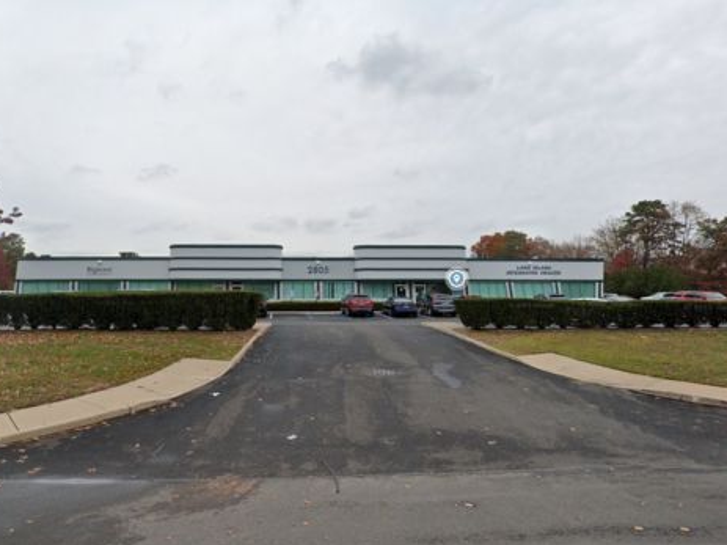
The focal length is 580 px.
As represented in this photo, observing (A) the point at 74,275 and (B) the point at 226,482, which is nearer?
(B) the point at 226,482

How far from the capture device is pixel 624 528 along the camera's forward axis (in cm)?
435

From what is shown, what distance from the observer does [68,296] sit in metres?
19.4

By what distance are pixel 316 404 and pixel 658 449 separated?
4823mm

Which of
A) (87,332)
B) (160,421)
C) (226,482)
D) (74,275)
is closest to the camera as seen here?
(226,482)

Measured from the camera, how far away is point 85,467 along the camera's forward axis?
19.9 ft

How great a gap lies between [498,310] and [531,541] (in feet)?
56.7

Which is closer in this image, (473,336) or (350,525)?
(350,525)

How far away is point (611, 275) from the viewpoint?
61.8m

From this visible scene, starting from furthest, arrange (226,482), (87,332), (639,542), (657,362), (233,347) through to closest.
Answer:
(87,332) → (233,347) → (657,362) → (226,482) → (639,542)

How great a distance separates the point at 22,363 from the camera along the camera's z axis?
38.9ft

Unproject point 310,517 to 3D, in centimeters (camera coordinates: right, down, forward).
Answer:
(-42, 195, 464)

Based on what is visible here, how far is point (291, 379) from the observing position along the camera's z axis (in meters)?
11.3

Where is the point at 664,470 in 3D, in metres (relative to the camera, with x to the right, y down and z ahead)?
(3.10, 2.03, 5.91)

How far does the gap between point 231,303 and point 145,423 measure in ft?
39.2

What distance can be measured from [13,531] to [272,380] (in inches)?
269

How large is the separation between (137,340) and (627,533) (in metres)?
14.8

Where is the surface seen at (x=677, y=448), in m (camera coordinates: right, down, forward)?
(3.68, 2.06, 6.75)

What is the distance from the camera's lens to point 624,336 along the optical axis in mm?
19092

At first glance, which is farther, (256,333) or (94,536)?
(256,333)

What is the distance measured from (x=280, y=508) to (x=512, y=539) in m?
1.90

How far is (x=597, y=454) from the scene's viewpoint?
6499 millimetres

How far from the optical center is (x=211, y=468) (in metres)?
6.03
